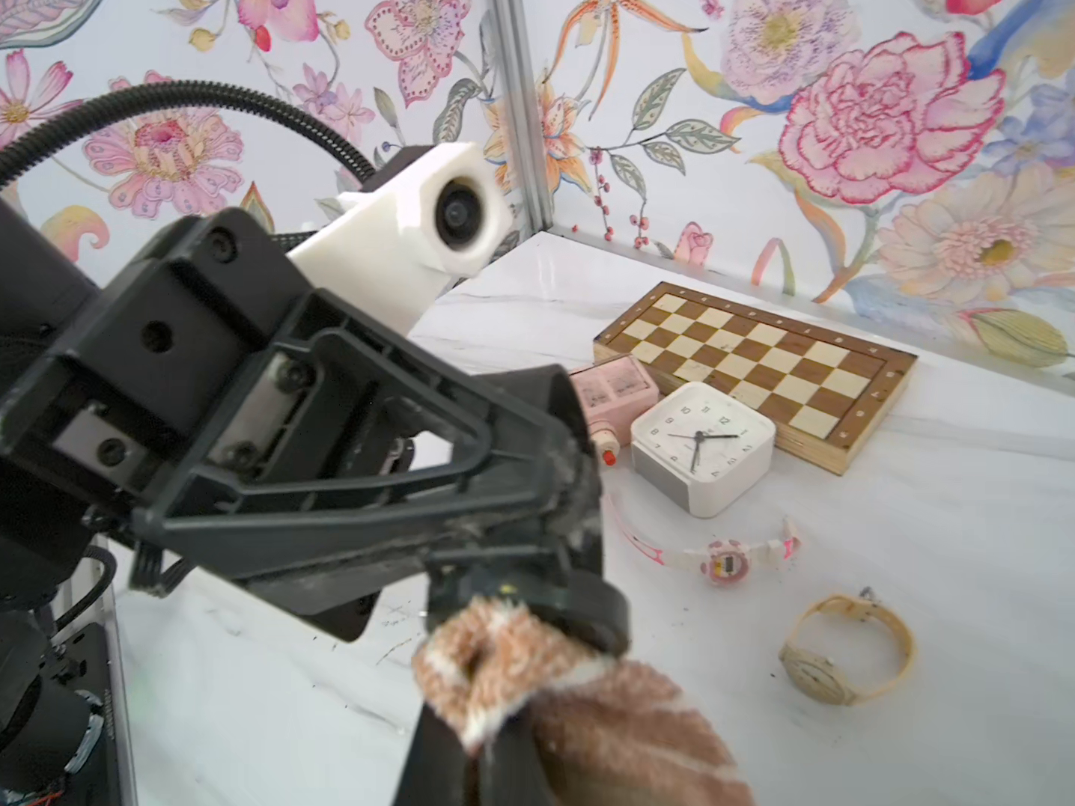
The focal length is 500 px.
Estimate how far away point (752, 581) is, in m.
0.352
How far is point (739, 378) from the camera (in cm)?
44.9
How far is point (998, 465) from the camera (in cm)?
36.4
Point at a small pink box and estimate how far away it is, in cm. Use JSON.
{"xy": [614, 389], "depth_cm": 44.3}
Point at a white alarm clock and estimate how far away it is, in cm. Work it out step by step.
Pixel: (700, 438)
Opposite edges: (663, 493), (736, 399)
Apparent size = √((736 − 663)² + (493 − 399)²) = 119 px
True size ≈ 9.7 cm
Depth = focal length × true size ÷ apparent size = 500 × 9.7 ÷ 119 = 40.8 cm
